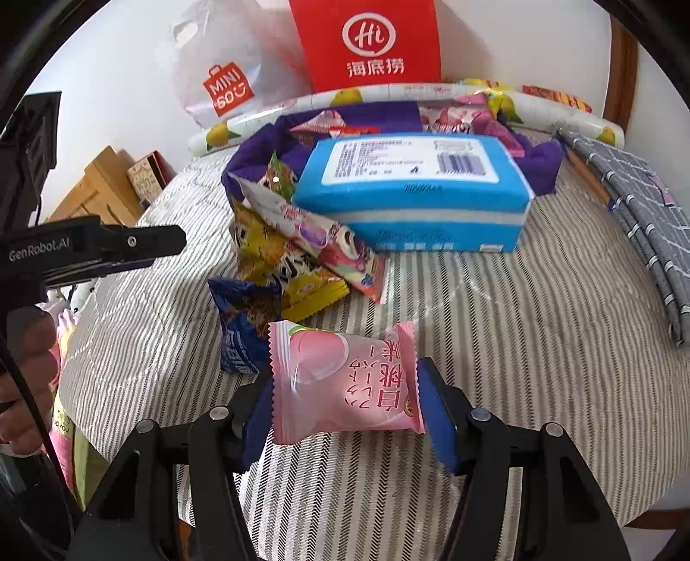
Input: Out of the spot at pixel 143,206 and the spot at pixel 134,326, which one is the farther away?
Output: the spot at pixel 143,206
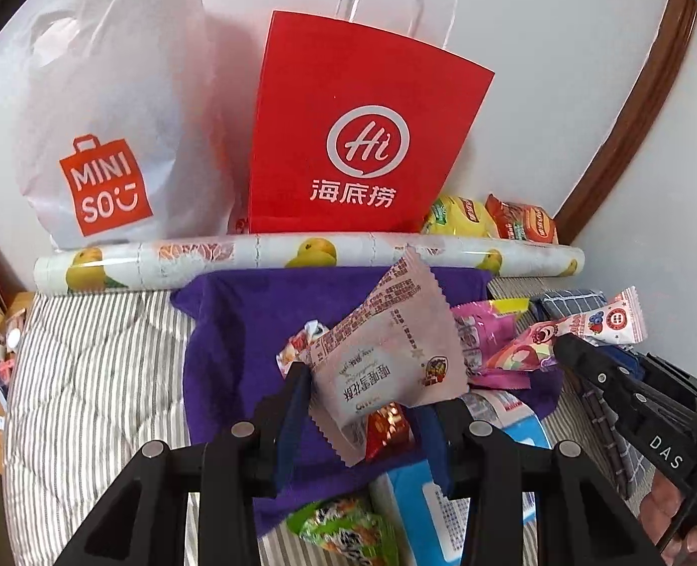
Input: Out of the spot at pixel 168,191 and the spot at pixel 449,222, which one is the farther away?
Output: the spot at pixel 449,222
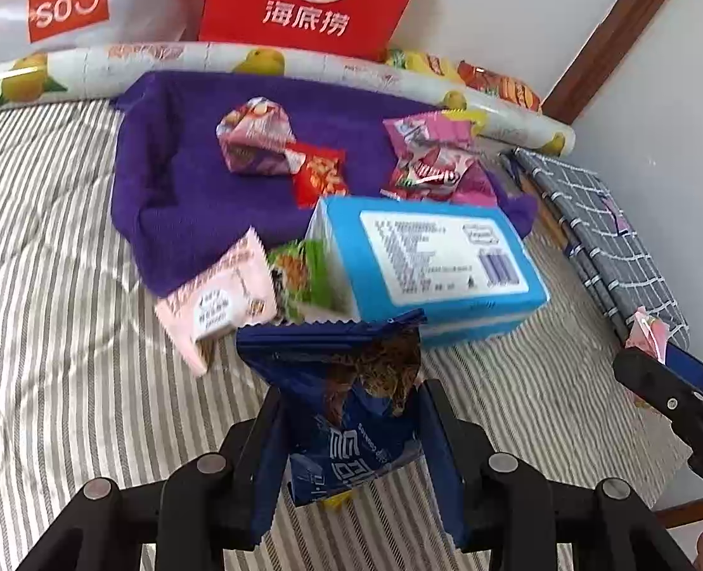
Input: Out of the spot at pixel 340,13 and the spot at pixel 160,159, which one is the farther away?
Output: the spot at pixel 340,13
